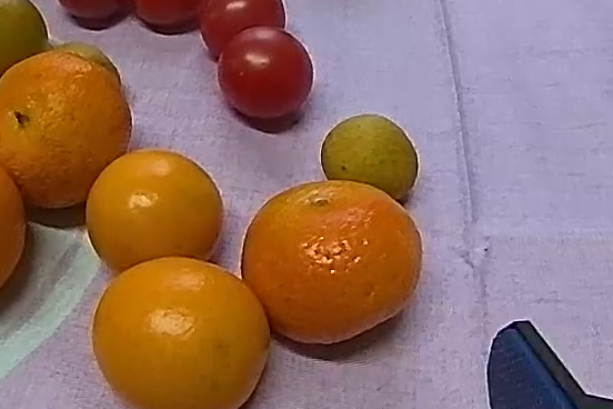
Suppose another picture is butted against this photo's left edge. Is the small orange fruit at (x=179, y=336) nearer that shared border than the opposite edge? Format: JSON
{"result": "yes"}
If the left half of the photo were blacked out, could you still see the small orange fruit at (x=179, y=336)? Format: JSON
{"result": "no"}
